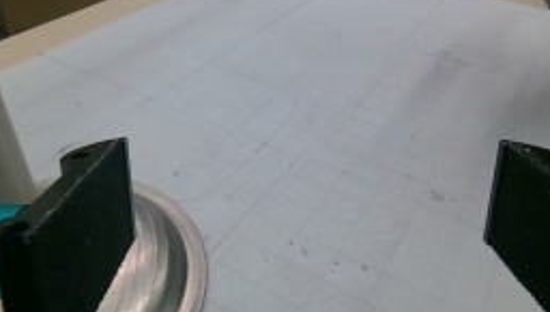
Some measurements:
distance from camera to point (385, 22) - 0.48 m
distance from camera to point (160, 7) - 0.49 m
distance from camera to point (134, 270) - 0.22 m
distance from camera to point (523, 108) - 0.36 m
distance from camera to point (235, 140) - 0.31 m
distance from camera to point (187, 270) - 0.23 m
